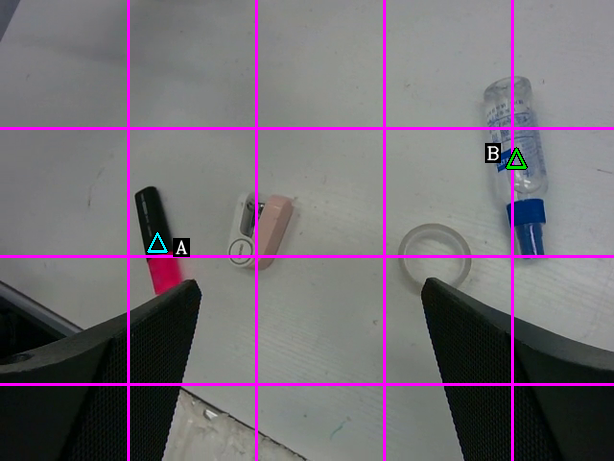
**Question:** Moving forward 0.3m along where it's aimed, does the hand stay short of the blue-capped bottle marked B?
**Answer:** no

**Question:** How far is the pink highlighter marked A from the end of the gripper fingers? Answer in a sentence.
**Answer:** It's 0.237m.

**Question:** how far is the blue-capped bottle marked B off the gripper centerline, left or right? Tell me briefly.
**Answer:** Maybe 0.138m to the right.

